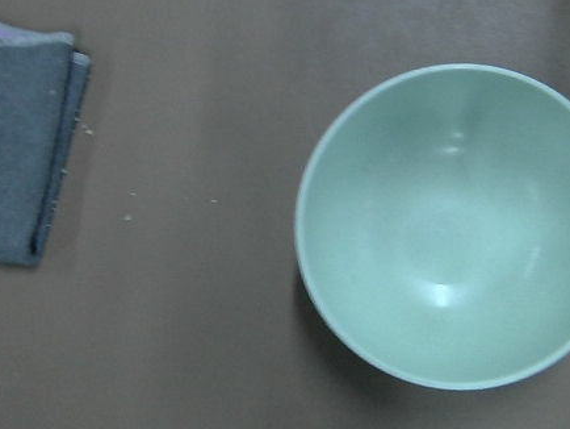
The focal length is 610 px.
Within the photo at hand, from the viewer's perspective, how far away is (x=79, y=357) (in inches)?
12.88

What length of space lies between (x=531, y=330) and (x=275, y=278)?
12.6 cm

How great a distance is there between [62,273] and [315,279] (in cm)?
15.3

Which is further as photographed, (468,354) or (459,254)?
(459,254)

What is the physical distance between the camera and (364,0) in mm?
316

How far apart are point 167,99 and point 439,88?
0.476 ft

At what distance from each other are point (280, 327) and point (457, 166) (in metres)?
0.120

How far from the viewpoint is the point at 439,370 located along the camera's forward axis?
0.248 m

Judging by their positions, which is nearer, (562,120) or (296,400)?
(562,120)

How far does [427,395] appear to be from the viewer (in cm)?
29.5

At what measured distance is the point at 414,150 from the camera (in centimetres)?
29.7

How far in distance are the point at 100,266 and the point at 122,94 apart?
0.306 ft

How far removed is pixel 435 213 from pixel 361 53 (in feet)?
0.302

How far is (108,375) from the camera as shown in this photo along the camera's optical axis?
1.062 feet

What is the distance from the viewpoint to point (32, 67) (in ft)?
1.099

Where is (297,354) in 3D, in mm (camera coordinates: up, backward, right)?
(-71, -308, 6)

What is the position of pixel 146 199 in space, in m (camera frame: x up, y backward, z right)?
(0.008, -0.328, -0.073)

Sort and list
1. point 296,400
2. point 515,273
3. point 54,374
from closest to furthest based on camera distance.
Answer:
point 515,273, point 296,400, point 54,374

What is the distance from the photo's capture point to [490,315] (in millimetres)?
276

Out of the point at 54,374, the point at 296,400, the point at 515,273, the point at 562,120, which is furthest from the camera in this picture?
the point at 54,374

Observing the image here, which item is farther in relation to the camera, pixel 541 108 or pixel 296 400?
pixel 296 400

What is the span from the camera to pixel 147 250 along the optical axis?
1.068 feet

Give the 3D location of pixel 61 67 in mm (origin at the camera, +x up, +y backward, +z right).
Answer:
(78, -332, -119)
